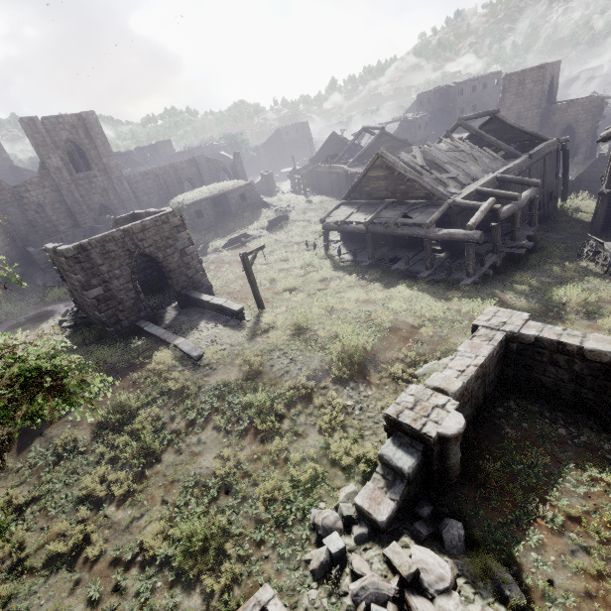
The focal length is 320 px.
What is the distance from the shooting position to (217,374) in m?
12.2

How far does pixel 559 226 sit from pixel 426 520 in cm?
2505

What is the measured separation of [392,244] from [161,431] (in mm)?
17900

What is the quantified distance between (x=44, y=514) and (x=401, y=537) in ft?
30.5

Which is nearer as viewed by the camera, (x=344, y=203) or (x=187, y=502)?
(x=187, y=502)

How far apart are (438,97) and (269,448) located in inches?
2483

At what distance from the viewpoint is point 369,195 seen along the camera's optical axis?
22452 millimetres

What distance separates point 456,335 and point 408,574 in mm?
9153

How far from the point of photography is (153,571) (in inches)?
276

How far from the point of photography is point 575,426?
8.96 m

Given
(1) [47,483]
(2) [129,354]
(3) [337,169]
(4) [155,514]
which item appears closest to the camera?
(4) [155,514]

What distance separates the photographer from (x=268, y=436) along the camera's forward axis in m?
9.92

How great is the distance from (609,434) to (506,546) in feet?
15.7

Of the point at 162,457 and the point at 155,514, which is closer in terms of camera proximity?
the point at 155,514

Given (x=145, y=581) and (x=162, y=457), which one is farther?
(x=162, y=457)

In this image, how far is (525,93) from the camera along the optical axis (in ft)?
128

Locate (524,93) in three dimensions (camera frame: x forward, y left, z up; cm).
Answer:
(3910, -2687, 2600)

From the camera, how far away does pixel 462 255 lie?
739 inches

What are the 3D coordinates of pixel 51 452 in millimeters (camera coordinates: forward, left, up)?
(10200, 8192, -4749)

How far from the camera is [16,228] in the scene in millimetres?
27804

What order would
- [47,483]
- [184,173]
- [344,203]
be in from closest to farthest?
[47,483]
[344,203]
[184,173]

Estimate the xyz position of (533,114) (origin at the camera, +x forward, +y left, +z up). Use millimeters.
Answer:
(39436, -28212, 23642)

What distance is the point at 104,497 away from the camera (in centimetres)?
877
